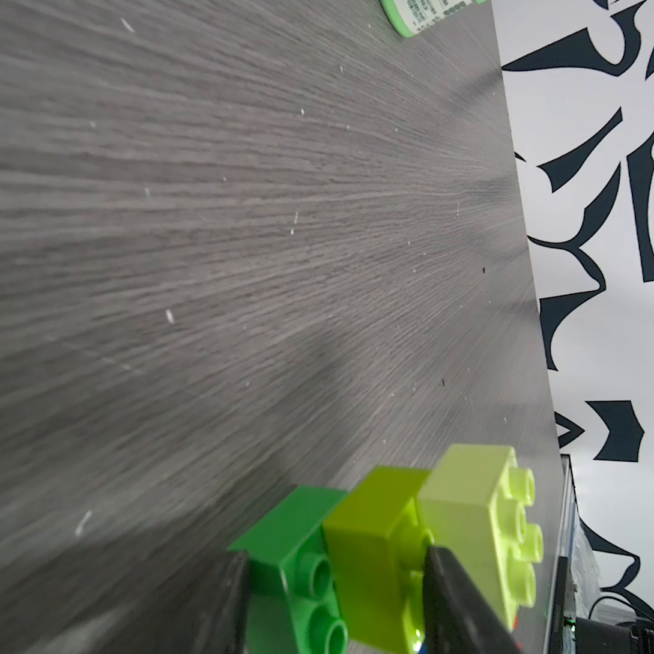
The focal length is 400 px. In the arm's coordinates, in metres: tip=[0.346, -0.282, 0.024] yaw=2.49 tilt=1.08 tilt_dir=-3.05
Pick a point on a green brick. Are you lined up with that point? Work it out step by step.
Green brick: at (294, 599)
Going straight down, the gripper lands at: (322, 575)
Offset right in the image ≈ -0.014 m
Offset up in the image ≈ 0.000 m
Image right, in the arm's axes = (cos(yaw), sin(yaw)) = (cos(2.49), sin(2.49)) = (-0.795, 0.606)
Image up, in the arm's axes = (-sin(yaw), cos(yaw)) = (-0.606, -0.795)
Move = offset right * image right + offset up * image up = -0.014 * (-0.795, 0.606) + 0.000 * (-0.606, -0.795) = (0.011, -0.008) m
Target = tip + move = (0.346, -0.282) + (0.011, -0.008) = (0.357, -0.290) m
Distance to move = sqrt(0.011^2 + (-0.008)^2) = 0.014 m
Lined up (within 0.02 m)? 0.014 < 0.02, so yes
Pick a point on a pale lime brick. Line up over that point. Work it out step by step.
Pale lime brick: at (480, 523)
Going straight down, the gripper lands at: (322, 575)
Offset right in the image ≈ 0.012 m
Offset up in the image ≈ 0.013 m
Image right, in the arm's axes = (cos(yaw), sin(yaw)) = (cos(2.49), sin(2.49)) = (-0.795, 0.606)
Image up, in the arm's axes = (-sin(yaw), cos(yaw)) = (-0.606, -0.795)
Move = offset right * image right + offset up * image up = 0.012 * (-0.795, 0.606) + 0.013 * (-0.606, -0.795) = (-0.017, -0.003) m
Target = tip + move = (0.346, -0.282) + (-0.017, -0.003) = (0.329, -0.285) m
Distance to move = sqrt((-0.017)^2 + (-0.003)^2) = 0.017 m
Lined up already (within 0.02 m)? 0.017 < 0.02, so yes
